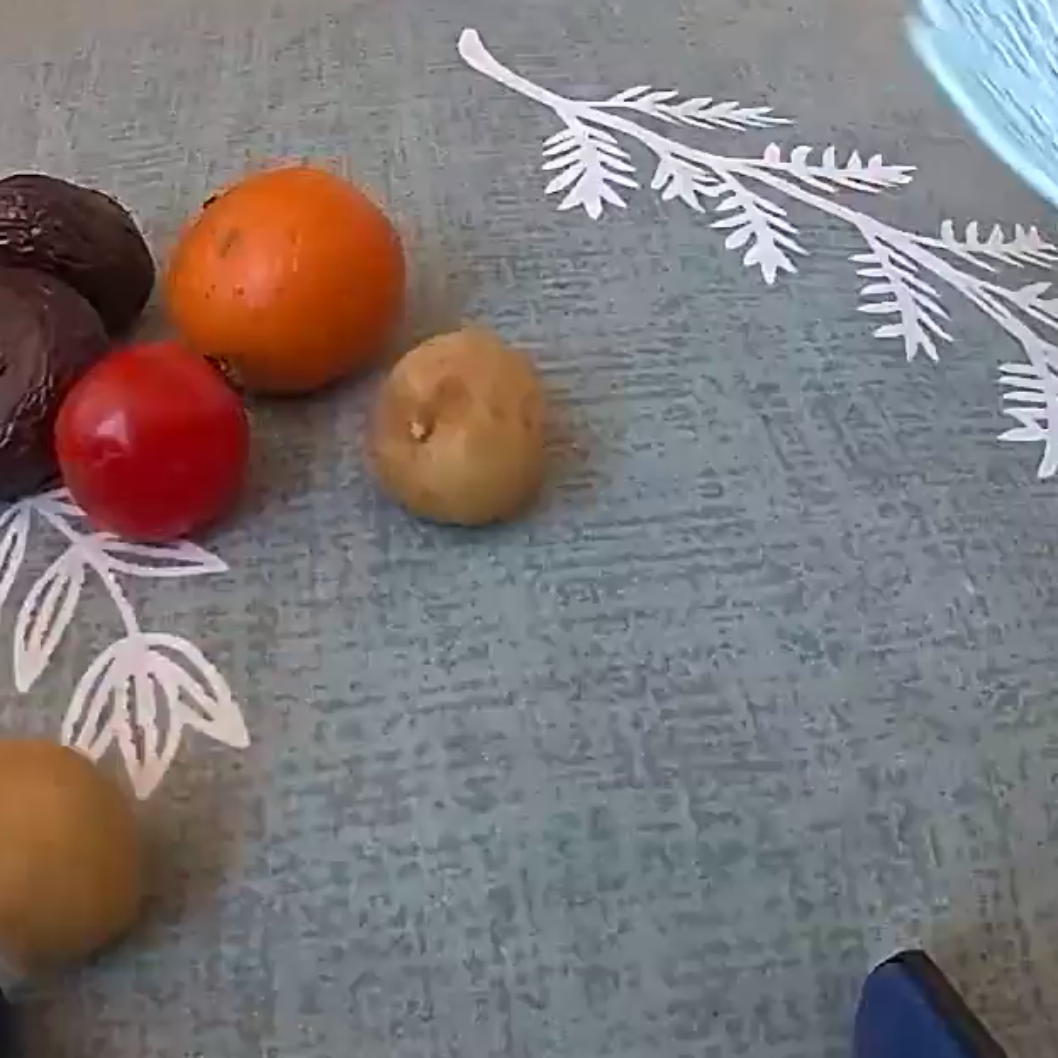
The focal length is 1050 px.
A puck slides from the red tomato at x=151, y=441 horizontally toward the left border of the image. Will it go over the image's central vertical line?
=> no
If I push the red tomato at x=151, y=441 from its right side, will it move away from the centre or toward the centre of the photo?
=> away from the centre
